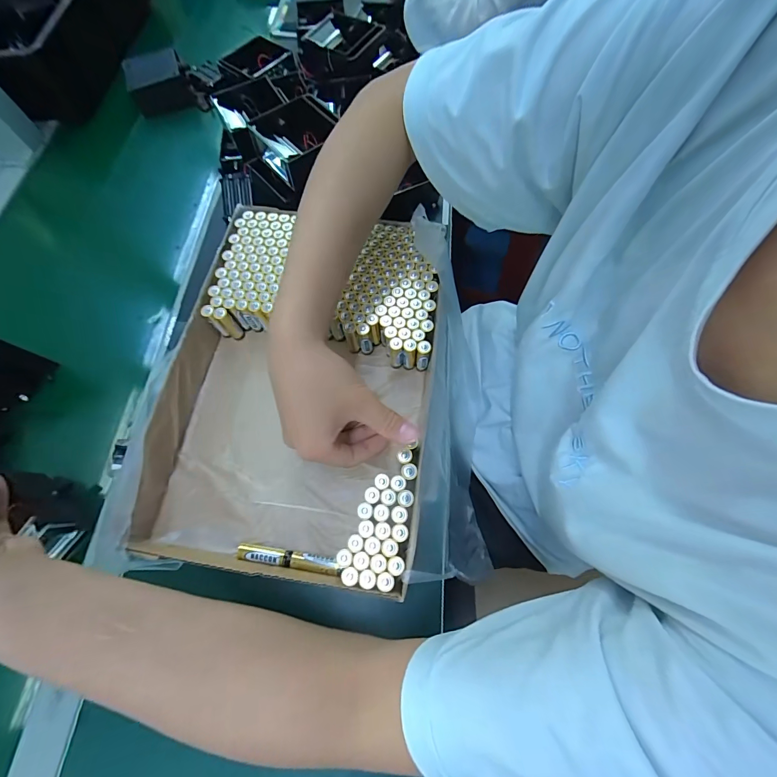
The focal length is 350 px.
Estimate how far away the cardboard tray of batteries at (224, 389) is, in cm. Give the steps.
Edges: (289, 212), (139, 554)
Physical size ≈ 38.7 cm
Size in the image = √((289 − 139)² + (554 − 212)²) = 373 px
Depth = focal length × physical size ÷ size in the image = 350 × 38.7 ÷ 373 = 36.3 cm
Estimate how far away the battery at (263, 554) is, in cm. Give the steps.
Edges: (237, 550), (290, 560)
Physical size ≈ 5.0 cm
Size in the image = √((290 − 237)² + (560 − 550)²) = 54 px
Depth = focal length × physical size ÷ size in the image = 350 × 5.0 ÷ 54 = 32.4 cm
